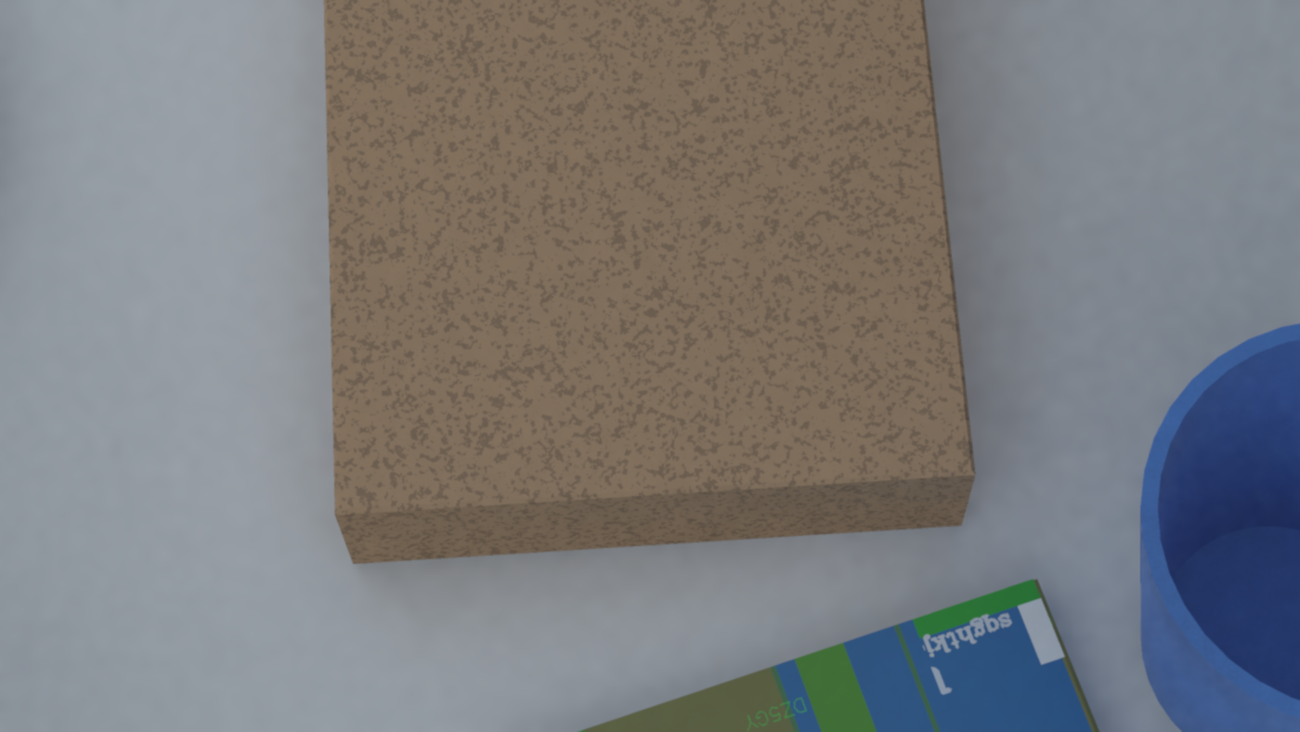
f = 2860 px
the spot at [1013, 695] depth value (centimetres) = 56
range to the spot at [1089, 230] (centimetres) = 61
the spot at [526, 294] camera range (centimetres) = 57
sensor-to-spot at [1064, 692] distance (centimetres) = 56
the spot at [1167, 370] distance from viewpoint (centimetres) = 59
range the spot at [371, 164] to the spot at [1089, 230] (centimetres) = 15
